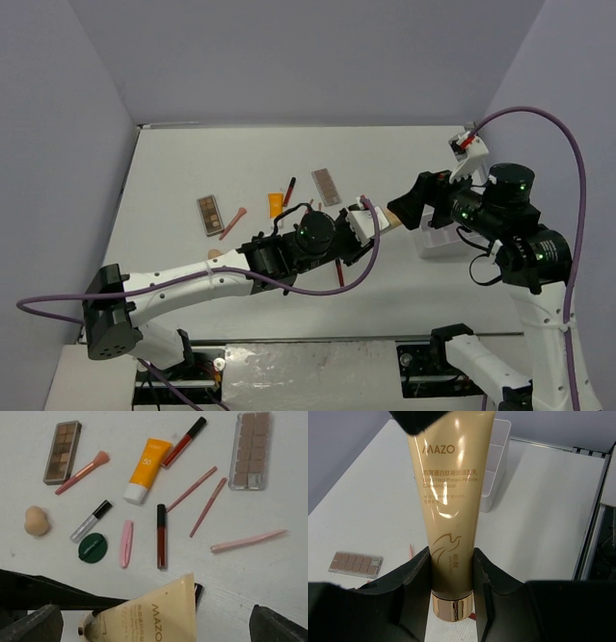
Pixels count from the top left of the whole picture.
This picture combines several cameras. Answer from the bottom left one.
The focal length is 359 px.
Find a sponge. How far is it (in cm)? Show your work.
Pixel: (35, 520)
Endpoints: (37, 507), (37, 536)
Size in the image = 536 − 507 = 29 px
Real size ≈ 5.3 cm
Depth = focal length × real size / size in the image = 359 × 5.3 / 29 = 65.6 cm
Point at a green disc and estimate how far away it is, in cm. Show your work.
Pixel: (92, 548)
Endpoints: (93, 533), (93, 563)
Size in the image = 563 − 533 = 30 px
Real size ≈ 5.0 cm
Depth = focal length × real size / size in the image = 359 × 5.0 / 30 = 59.8 cm
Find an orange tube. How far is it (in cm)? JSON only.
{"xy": [146, 468], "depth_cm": 57.8}
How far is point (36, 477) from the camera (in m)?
0.684
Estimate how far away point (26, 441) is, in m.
0.725
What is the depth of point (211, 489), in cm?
54.6
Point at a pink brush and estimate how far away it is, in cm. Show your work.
Pixel: (83, 472)
Endpoints: (62, 493), (107, 454)
Size in the image = √((107 − 62)² + (493 − 454)²) = 60 px
Real size ≈ 10.9 cm
Depth = focal length × real size / size in the image = 359 × 10.9 / 60 = 65.2 cm
